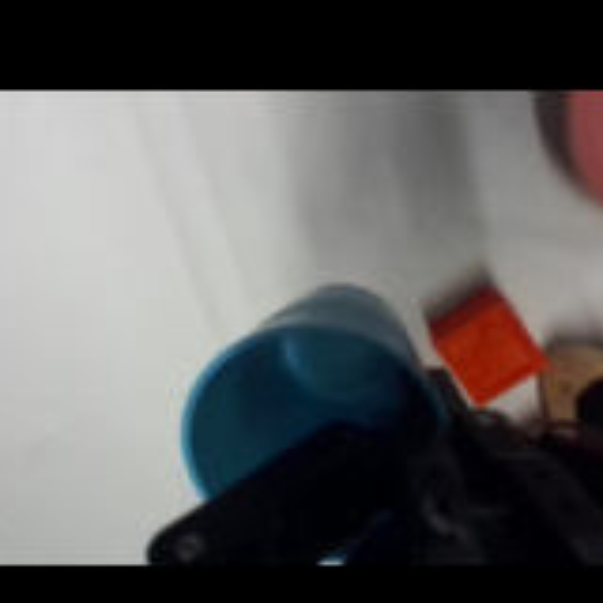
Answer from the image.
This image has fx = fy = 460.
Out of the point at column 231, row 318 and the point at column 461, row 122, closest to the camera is the point at column 461, row 122.
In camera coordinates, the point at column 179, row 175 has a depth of 35.6 cm.
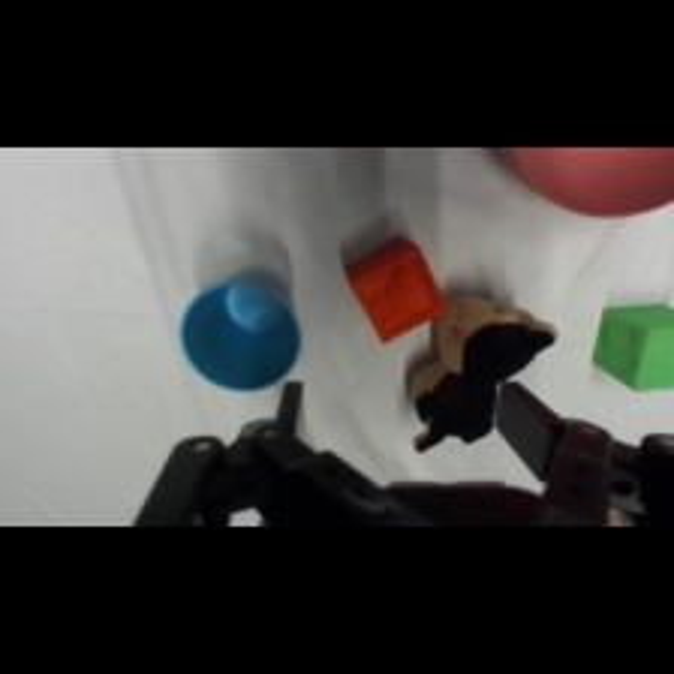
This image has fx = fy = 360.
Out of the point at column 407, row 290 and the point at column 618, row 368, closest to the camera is the point at column 407, row 290.
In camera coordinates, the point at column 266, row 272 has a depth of 30.4 cm.
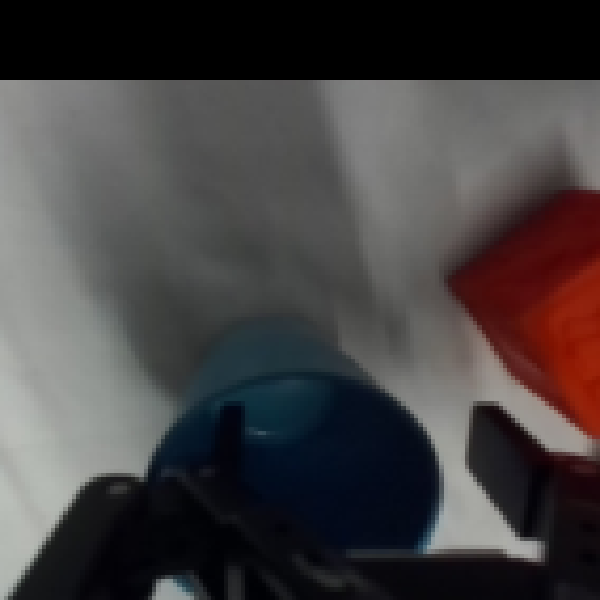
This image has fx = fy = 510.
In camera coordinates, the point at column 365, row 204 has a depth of 19.1 cm.
